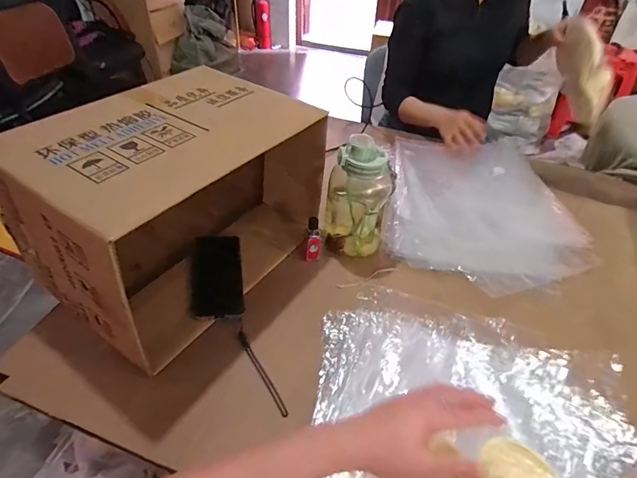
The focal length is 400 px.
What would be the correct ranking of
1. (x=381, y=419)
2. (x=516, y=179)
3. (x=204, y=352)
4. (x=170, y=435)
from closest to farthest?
(x=381, y=419)
(x=170, y=435)
(x=204, y=352)
(x=516, y=179)

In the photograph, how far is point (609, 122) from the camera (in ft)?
3.514

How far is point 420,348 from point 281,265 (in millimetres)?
265

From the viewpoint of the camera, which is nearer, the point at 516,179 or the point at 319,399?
the point at 319,399

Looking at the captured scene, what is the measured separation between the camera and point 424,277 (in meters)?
0.703

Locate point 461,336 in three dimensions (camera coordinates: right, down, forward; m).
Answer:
(0.217, 0.147, 0.607)

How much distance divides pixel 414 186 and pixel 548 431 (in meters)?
0.522

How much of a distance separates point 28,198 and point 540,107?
2.599 m

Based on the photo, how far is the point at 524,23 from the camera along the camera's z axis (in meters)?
1.147

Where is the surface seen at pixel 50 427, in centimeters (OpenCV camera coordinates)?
(-74.9, 52.8, 110.6)

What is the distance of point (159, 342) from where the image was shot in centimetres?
60.8

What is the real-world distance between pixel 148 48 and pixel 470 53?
6.915ft

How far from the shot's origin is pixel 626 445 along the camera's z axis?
462 mm

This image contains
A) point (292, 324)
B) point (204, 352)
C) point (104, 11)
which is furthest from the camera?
point (104, 11)

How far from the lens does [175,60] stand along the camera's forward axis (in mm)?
2593

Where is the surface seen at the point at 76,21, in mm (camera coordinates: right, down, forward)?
(-1330, -1187, 2174)

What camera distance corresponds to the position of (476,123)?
95.9 centimetres

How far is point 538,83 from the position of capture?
2.252m

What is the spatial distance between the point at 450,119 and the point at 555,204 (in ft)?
1.025

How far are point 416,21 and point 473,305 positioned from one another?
79.5 centimetres

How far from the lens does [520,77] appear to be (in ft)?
7.325

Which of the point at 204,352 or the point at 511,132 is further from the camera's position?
the point at 511,132
